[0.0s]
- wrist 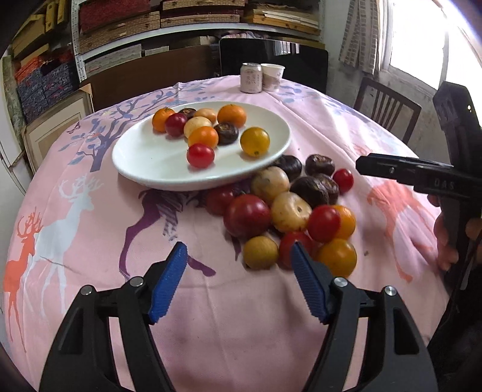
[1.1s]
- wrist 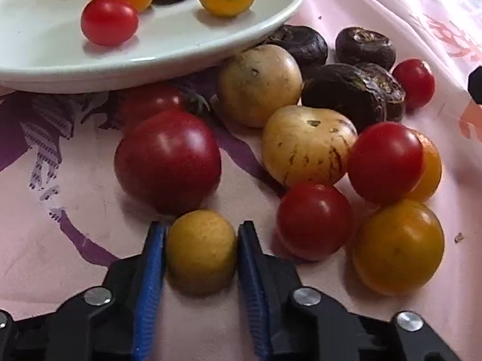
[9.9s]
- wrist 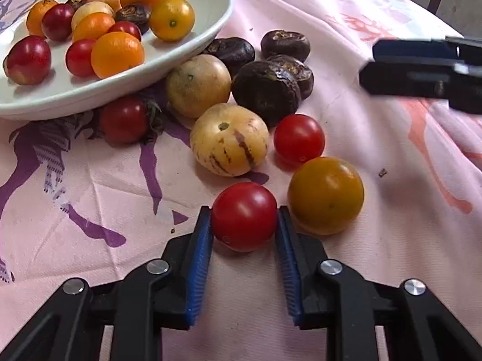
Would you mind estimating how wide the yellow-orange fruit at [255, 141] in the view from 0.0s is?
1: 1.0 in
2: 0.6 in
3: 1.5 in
3: 1.5 in
